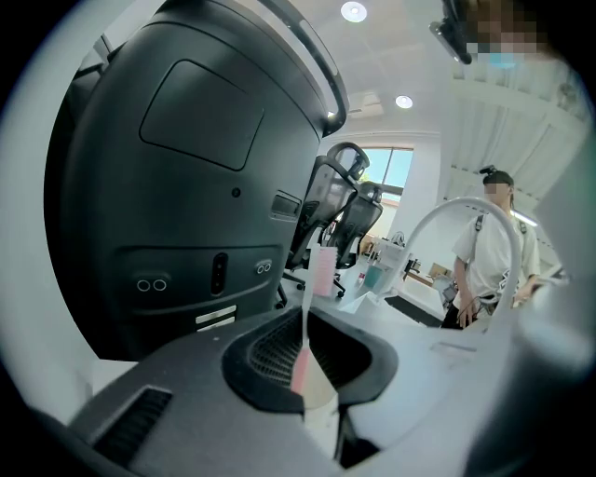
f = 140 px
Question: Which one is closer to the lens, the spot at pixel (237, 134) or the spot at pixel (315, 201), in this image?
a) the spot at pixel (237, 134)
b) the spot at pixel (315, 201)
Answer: a) the spot at pixel (237, 134)

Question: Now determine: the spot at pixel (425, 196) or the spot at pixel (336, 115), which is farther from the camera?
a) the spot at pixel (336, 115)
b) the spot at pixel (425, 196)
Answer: b) the spot at pixel (425, 196)

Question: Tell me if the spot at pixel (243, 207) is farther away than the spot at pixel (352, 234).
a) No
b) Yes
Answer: a) No

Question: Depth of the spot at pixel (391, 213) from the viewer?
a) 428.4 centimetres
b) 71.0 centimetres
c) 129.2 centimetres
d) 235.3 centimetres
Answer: a) 428.4 centimetres

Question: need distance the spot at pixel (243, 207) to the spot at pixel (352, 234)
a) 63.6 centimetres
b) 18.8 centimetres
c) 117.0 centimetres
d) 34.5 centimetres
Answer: c) 117.0 centimetres

